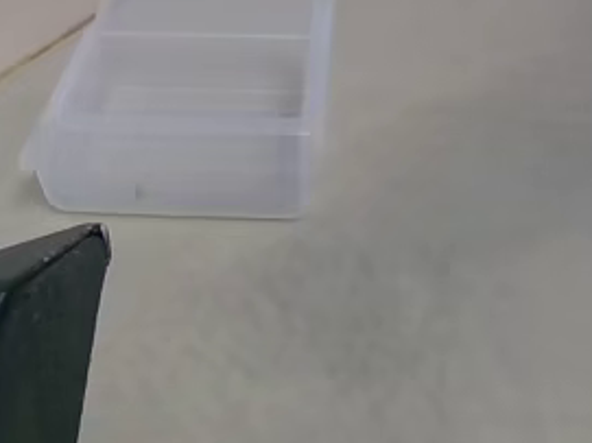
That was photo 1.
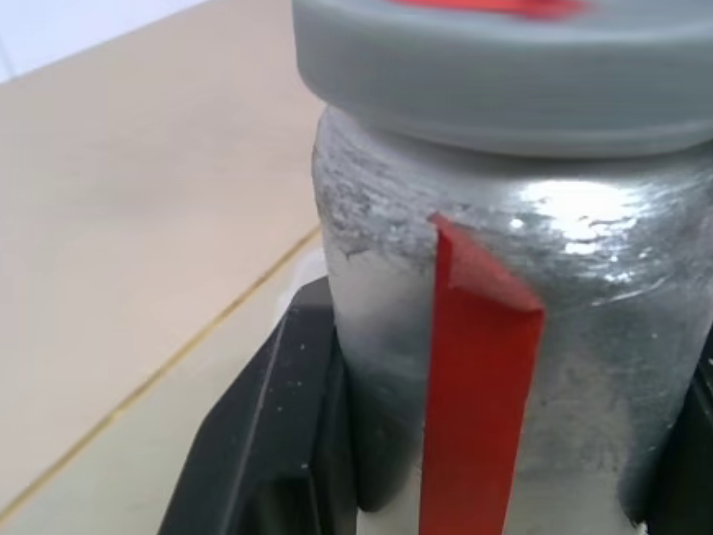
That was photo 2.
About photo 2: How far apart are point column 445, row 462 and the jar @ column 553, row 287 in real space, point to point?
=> 0.021 m
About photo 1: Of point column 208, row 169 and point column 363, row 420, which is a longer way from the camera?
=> point column 208, row 169
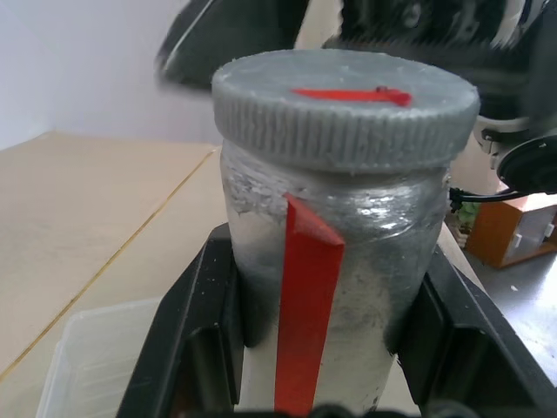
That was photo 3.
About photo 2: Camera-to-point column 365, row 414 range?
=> 0.070 m
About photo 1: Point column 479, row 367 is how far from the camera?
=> 0.249 m
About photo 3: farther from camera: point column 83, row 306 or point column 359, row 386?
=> point column 83, row 306
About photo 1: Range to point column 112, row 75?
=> 0.366 m
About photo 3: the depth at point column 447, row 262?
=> 0.072 m
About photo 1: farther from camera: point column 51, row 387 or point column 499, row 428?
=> point column 499, row 428
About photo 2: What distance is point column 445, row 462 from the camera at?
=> 0.062 m
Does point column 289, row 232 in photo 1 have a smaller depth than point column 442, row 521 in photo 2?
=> no
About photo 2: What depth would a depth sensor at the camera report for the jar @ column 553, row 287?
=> 0.053 m
